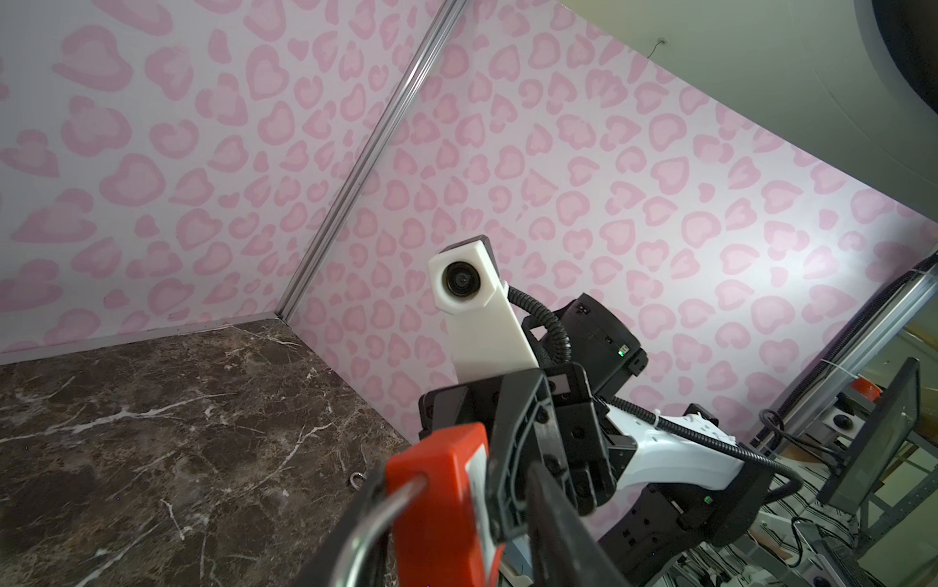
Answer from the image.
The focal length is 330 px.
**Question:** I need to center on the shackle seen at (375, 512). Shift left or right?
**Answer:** Left.

